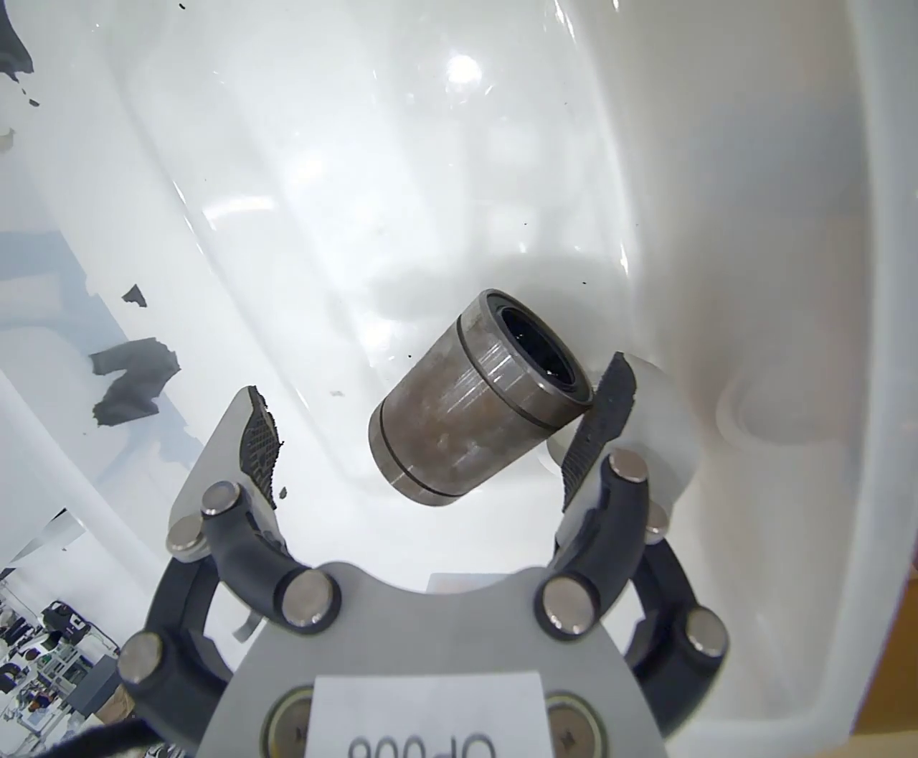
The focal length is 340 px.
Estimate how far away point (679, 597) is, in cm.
7.0
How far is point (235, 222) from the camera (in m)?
0.153
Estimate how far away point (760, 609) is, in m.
0.168
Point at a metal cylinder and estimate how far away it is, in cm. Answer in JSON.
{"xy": [466, 408], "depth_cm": 10.6}
